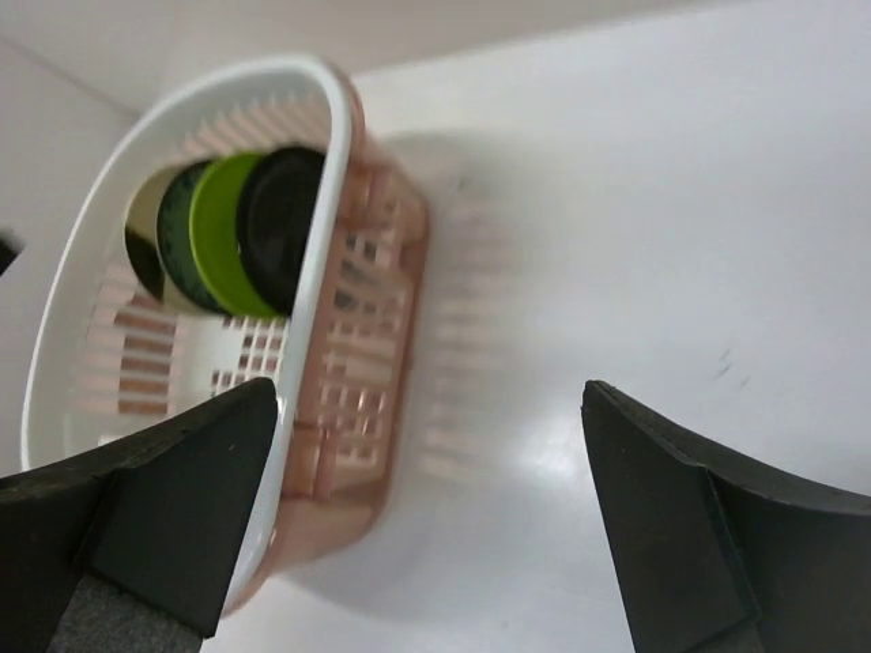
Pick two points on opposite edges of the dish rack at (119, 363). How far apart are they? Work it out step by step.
Actual span ≈ 33.8 cm
Edges: (49, 295), (409, 355)
Span in pixels = √((409 − 49)² + (355 − 295)²) = 365 px
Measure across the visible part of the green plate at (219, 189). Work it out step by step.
Actual span ≈ 12.5 cm
Edges: (222, 160), (237, 313)
Span in pixels = √((237 − 222)² + (313 − 160)²) = 154 px
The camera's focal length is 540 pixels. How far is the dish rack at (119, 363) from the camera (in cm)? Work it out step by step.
Distance = focal length × actual span ÷ span in pixels = 540 × 33.8 ÷ 365 = 50.0 cm
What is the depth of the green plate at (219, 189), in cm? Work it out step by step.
Distance = focal length × actual span ÷ span in pixels = 540 × 12.5 ÷ 154 = 43.8 cm
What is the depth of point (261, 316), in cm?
46.1
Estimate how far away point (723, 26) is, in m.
0.413
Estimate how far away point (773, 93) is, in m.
0.384
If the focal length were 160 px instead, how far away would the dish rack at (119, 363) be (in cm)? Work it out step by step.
Distance = focal length × actual span ÷ span in pixels = 160 × 33.8 ÷ 365 = 14.8 cm
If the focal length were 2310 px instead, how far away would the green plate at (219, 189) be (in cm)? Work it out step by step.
Distance = focal length × actual span ÷ span in pixels = 2310 × 12.5 ÷ 154 = 187.5 cm
